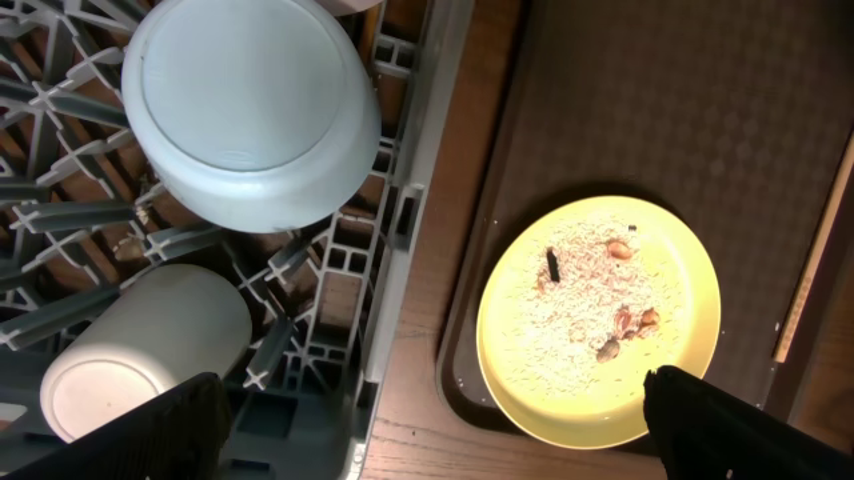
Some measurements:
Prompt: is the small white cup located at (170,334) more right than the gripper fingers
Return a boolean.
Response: False

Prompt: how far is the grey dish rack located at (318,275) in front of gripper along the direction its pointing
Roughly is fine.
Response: Roughly 171mm.

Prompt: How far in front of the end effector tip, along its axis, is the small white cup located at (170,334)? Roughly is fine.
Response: Roughly 91mm.

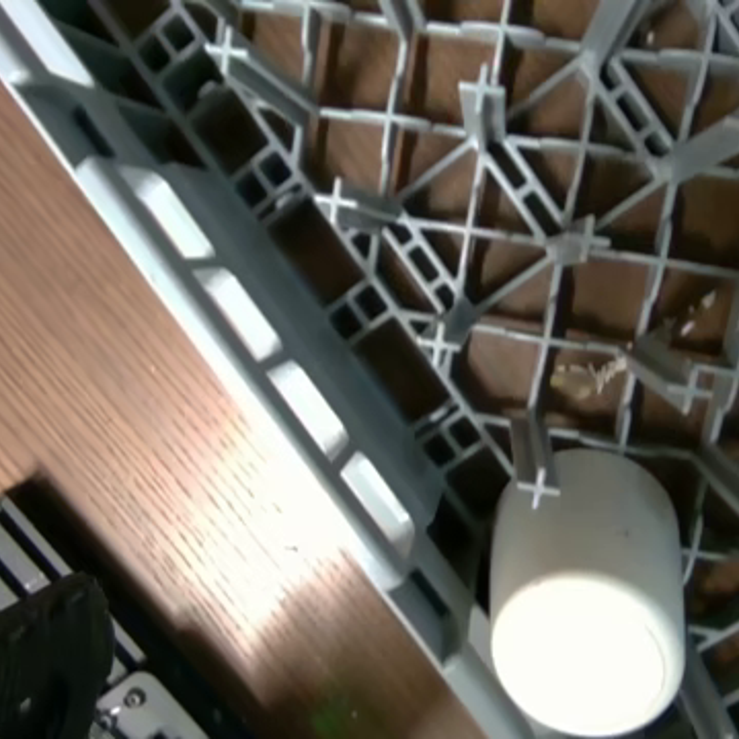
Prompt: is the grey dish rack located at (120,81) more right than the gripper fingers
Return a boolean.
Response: False

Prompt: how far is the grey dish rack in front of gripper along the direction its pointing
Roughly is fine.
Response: Roughly 211mm.

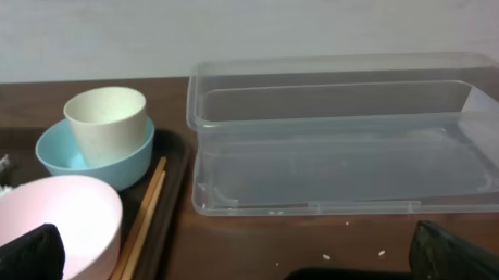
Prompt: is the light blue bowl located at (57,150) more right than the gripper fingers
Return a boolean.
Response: False

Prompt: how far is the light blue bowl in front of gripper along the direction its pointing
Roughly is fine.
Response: Roughly 250mm.

